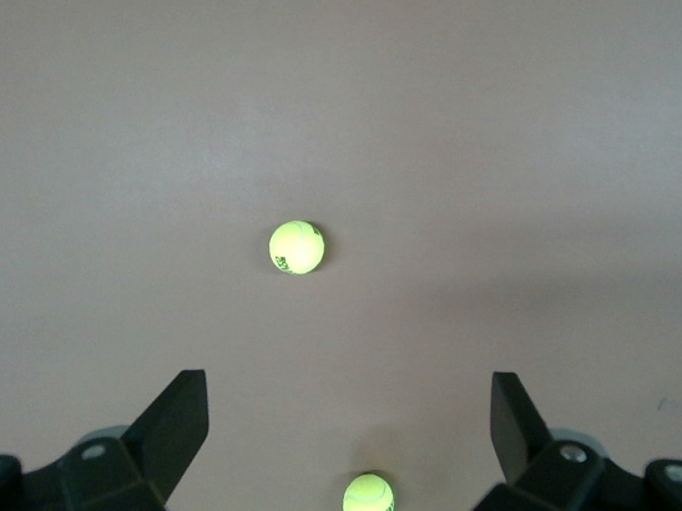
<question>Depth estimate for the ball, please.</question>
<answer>It's 59.4cm away.</answer>
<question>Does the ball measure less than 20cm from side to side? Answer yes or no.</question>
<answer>Yes</answer>
